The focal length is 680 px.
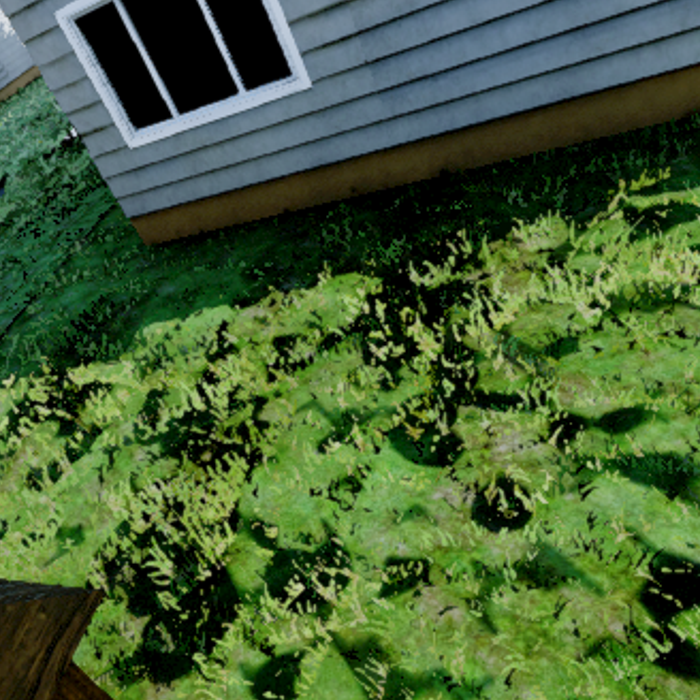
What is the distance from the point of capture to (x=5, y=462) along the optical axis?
5.01 meters

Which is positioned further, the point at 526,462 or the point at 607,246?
the point at 607,246

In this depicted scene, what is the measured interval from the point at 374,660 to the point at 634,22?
14.6 feet

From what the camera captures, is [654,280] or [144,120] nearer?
[654,280]

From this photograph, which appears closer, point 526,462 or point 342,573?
point 342,573

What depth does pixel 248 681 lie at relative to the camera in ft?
10.2

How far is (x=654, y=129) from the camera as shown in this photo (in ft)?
18.2

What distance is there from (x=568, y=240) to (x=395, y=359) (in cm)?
142

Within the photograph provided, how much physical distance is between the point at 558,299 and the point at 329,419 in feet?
5.07

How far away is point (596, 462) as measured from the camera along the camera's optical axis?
3.50 metres

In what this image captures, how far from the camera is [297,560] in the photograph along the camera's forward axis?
3.58 metres

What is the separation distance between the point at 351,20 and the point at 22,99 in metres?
20.1

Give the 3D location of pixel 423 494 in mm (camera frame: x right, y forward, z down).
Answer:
(336, 3660, 719)

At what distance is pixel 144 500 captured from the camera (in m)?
4.27

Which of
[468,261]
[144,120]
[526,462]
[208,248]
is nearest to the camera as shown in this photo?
[526,462]

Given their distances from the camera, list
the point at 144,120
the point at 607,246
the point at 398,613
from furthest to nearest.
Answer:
1. the point at 144,120
2. the point at 607,246
3. the point at 398,613

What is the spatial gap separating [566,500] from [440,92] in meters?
3.46

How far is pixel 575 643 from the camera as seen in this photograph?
2919mm

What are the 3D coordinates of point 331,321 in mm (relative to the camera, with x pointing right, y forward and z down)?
(-167, 5069, -222)

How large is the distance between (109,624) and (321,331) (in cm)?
236

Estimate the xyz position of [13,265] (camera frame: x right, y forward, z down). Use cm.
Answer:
(-460, 861, -115)

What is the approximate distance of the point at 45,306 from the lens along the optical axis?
7.17 metres

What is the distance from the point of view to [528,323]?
14.3 feet
